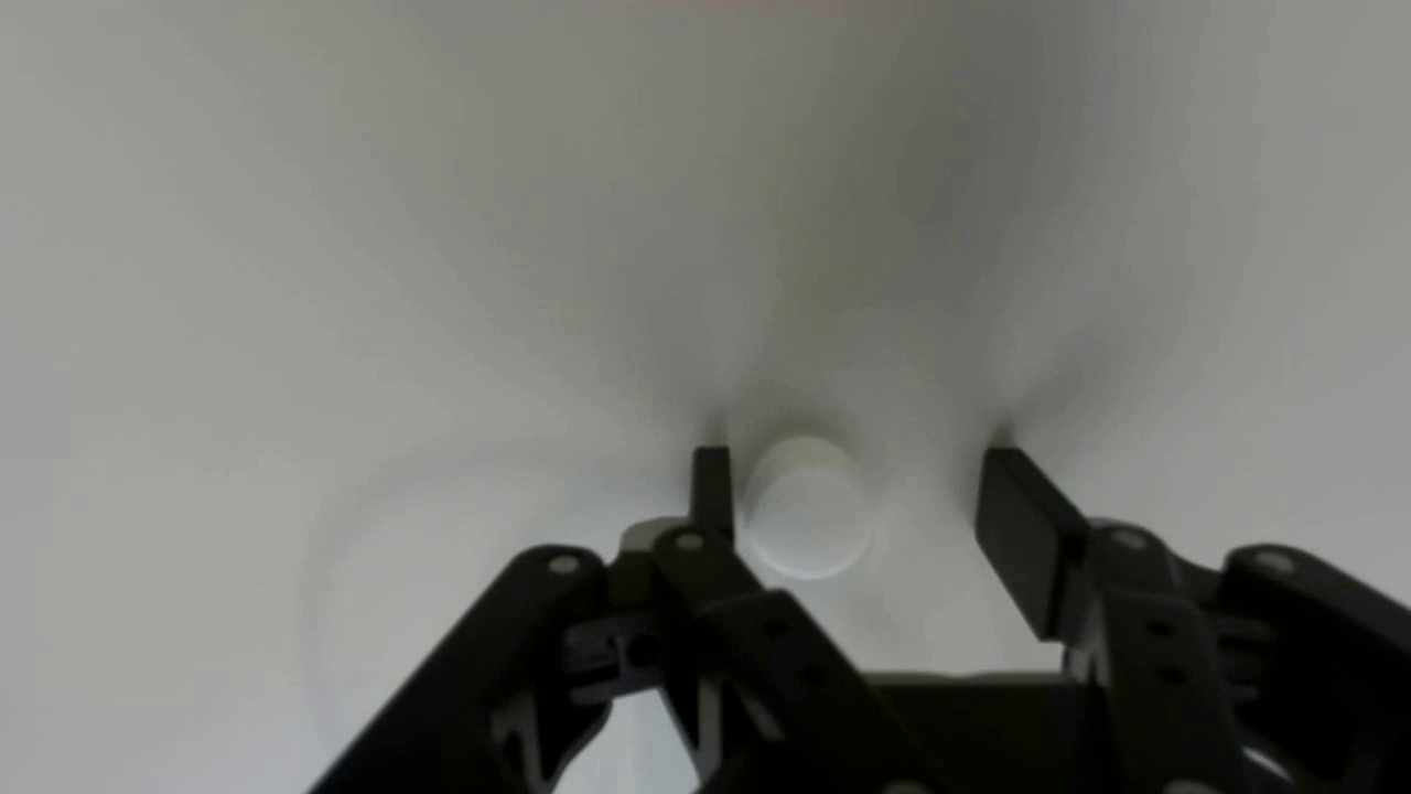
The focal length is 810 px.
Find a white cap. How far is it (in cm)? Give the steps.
Pixel: (809, 517)
Edge pixels: (809, 436), (809, 579)
Span in pixels = 579 - 436 = 143 px
Actual span ~ 3.0 cm
Depth = focal length * actual span / span in pixels = 810 * 3.0 / 143 = 17.0 cm
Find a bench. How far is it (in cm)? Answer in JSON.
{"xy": [221, 330], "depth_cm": 16.3}
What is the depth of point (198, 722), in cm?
19.2
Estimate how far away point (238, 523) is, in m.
0.176
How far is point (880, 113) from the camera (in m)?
0.144
